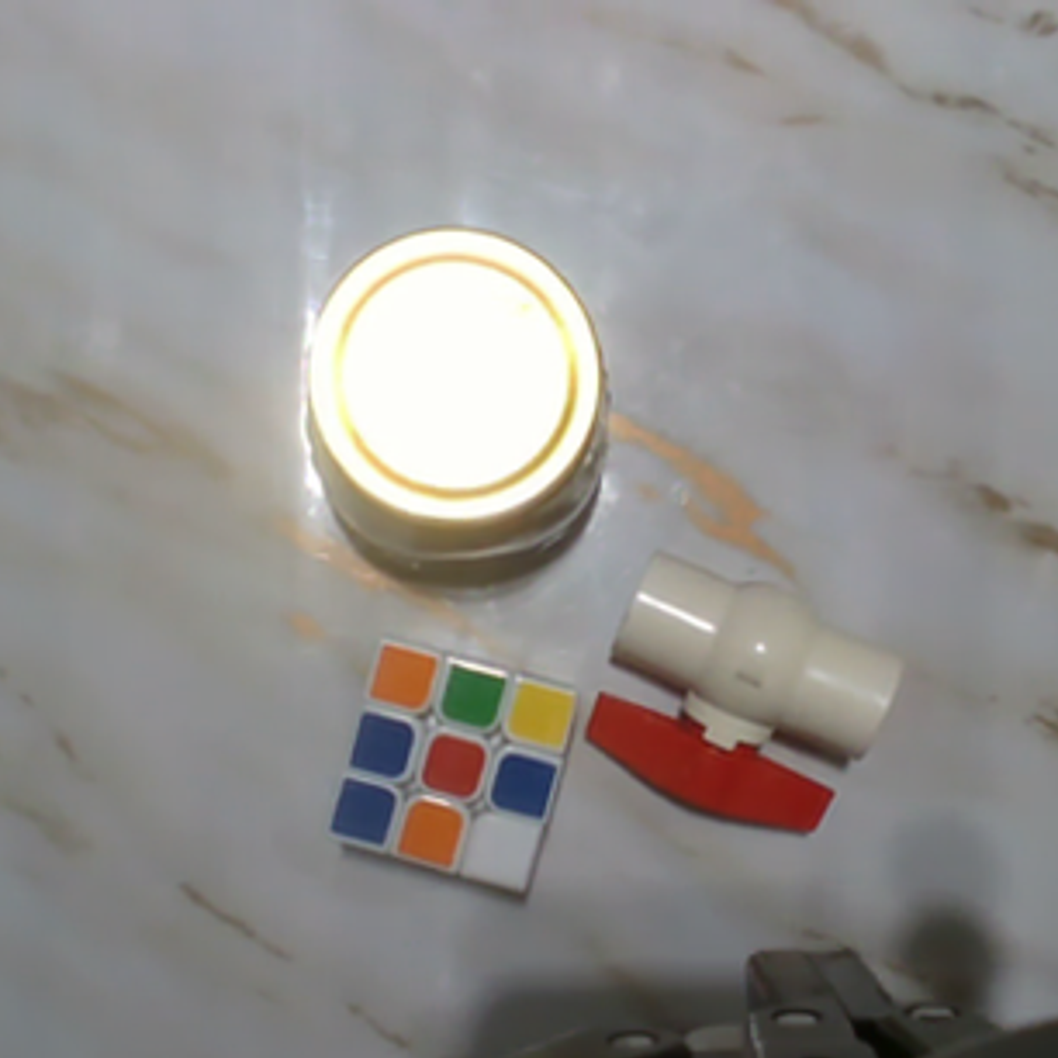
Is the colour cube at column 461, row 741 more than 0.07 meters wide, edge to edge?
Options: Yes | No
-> No
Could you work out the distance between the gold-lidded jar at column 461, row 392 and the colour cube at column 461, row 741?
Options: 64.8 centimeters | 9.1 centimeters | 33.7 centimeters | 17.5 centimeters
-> 9.1 centimeters
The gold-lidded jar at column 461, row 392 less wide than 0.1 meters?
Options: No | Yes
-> Yes
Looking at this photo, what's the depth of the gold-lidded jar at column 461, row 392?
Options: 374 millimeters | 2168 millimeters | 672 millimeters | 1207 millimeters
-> 374 millimeters
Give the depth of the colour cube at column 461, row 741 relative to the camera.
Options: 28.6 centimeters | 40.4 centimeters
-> 40.4 centimeters
